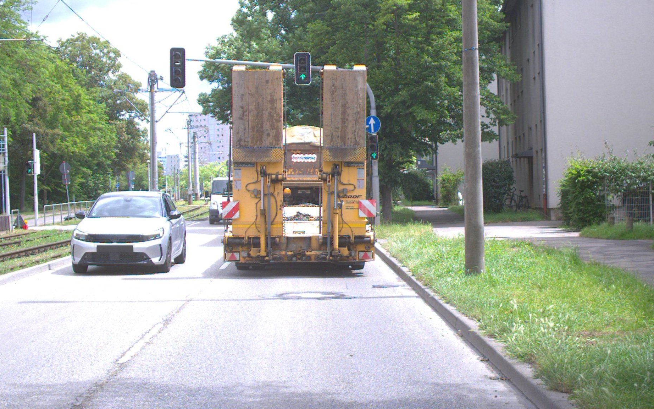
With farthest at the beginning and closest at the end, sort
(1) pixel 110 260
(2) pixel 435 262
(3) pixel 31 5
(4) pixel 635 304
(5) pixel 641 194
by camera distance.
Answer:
(3) pixel 31 5 → (5) pixel 641 194 → (1) pixel 110 260 → (2) pixel 435 262 → (4) pixel 635 304

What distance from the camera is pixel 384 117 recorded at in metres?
40.1

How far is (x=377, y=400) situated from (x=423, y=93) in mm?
31587

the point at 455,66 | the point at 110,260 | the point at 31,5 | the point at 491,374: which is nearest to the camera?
the point at 491,374

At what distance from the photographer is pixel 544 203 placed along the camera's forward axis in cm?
4974

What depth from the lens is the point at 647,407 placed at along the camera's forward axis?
707cm

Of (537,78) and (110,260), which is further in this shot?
(537,78)

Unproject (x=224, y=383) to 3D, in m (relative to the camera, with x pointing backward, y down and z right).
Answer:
(-9.35, 1.37, -0.79)

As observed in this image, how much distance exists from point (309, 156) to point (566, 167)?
554 inches

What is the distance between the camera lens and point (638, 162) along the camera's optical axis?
35341 millimetres

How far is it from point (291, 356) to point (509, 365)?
2072mm

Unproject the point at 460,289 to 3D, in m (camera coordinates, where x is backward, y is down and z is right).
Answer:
(-15.08, 1.05, 1.66)

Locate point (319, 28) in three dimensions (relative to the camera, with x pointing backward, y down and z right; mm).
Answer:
(-49431, -7083, -323)

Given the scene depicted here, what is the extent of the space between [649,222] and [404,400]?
28057mm

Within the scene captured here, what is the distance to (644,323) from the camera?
11.6m

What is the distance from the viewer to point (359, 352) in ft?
36.8

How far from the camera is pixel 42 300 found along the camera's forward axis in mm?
16348

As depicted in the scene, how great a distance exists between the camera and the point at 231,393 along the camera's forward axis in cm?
890

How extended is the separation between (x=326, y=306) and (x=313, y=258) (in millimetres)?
4503

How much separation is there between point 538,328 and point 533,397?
2.61 meters

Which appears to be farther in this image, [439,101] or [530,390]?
[439,101]

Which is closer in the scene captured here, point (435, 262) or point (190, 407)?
point (190, 407)

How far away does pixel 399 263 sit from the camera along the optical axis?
2351 centimetres
